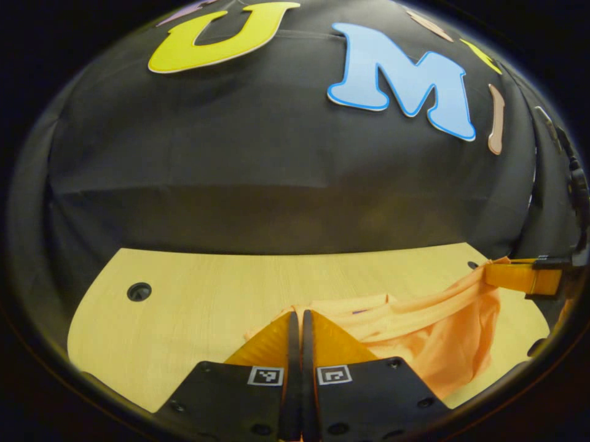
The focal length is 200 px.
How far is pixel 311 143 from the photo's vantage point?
1.117 ft

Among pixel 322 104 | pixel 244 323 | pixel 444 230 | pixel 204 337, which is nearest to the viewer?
pixel 204 337

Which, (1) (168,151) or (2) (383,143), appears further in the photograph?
(2) (383,143)

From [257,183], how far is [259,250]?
171mm

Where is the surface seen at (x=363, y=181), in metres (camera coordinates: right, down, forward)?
(0.141, -0.094, 0.383)

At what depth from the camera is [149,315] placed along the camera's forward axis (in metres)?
0.231

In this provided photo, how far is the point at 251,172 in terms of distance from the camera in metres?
0.350

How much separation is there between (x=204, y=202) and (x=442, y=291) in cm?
56.6

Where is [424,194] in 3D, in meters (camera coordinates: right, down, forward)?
(0.318, -0.077, 0.405)

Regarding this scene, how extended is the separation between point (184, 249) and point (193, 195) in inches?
6.01

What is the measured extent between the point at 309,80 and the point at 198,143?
0.253 metres

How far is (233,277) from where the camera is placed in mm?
361

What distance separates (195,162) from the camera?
323 mm

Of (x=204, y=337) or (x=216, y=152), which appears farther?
(x=216, y=152)

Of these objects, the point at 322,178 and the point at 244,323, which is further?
the point at 322,178

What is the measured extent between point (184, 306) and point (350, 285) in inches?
12.59

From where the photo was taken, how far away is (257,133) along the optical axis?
321 millimetres

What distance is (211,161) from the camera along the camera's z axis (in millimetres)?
328

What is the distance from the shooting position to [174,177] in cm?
32.7

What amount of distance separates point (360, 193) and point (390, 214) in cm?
10.7

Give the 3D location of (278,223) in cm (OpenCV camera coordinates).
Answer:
(-3.4, 0.6, 40.4)

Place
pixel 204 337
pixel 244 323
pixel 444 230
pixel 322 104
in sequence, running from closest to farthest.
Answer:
pixel 204 337
pixel 244 323
pixel 322 104
pixel 444 230

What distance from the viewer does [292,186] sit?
37.2 cm
